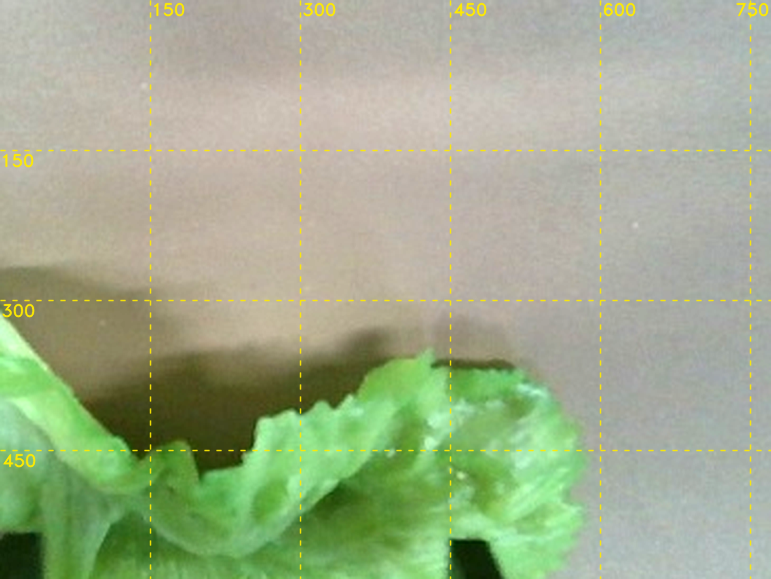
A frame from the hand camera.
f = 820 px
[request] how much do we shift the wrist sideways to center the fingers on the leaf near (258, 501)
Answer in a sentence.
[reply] The off-center distance of the leaf near (258, 501) from the gripper centerline is 0.3cm right.
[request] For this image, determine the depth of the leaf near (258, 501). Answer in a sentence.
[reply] The photo places the leaf near (258, 501) at a depth of 13.5cm.
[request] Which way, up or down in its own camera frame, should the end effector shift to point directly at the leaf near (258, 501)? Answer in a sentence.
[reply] To face the leaf near (258, 501) head-on, the arm should shift in its camera frame up.
